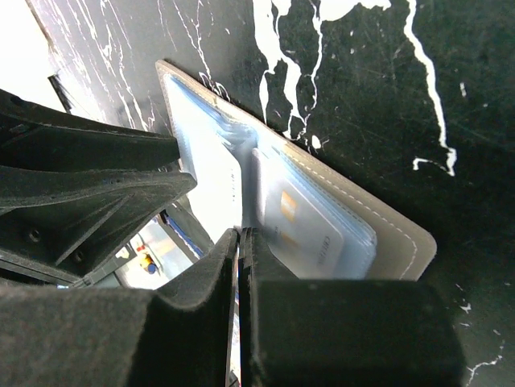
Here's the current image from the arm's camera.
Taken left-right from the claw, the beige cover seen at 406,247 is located 5.0 centimeters to the right.
